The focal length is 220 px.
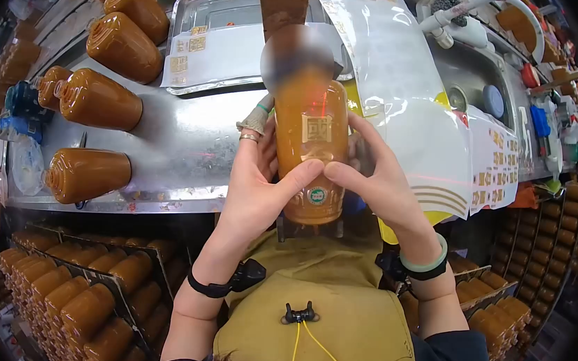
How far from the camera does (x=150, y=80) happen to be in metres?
0.314

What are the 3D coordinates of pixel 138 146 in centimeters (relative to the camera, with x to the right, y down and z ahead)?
(-28.8, -6.6, 33.6)

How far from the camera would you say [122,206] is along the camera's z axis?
0.333m

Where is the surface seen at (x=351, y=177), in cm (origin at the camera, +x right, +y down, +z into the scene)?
(6.3, -0.3, 21.2)

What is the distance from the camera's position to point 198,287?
25.3cm

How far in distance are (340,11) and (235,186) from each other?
36.1 cm

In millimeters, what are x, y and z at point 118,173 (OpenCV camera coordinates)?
(-326, -13, 316)

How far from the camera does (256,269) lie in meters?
0.291

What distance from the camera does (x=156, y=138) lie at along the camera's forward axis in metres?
0.337

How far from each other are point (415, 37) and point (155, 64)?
1.705 feet

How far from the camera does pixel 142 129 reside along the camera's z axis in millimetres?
333

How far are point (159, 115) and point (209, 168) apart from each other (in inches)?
5.86

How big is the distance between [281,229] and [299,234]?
4.1 centimetres

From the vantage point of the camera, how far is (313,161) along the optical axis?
21.2 centimetres

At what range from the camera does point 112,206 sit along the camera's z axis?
13.03 inches

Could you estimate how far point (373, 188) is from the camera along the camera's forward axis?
0.208 meters

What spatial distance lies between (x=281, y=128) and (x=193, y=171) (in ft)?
0.632
